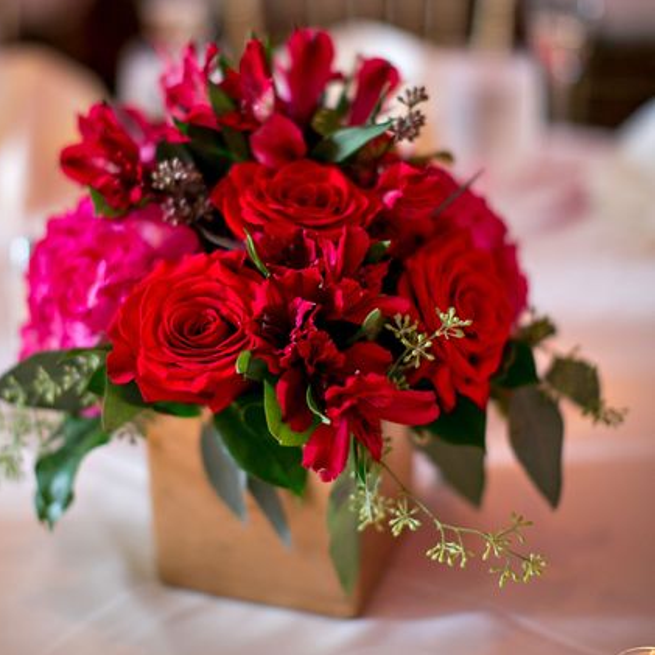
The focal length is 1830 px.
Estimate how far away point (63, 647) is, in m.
1.056
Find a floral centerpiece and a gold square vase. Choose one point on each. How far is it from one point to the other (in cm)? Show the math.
Floral centerpiece: pixel (288, 301), depth ≈ 94.3 cm
Gold square vase: pixel (251, 540), depth ≈ 106.4 cm
Difference across the image ≈ 14.3 cm
Depth difference = 106.4 − 94.3 = 12.1 cm
Straight-line distance = √(difference across the image² + depth difference²) = √(14.3² + 12.1²) = 18.7 cm
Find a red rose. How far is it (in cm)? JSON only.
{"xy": [470, 302], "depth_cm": 98.5}
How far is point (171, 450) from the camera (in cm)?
106.3
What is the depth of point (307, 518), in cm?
103.8
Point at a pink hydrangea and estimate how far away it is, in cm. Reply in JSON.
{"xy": [92, 273], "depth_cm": 100.9}
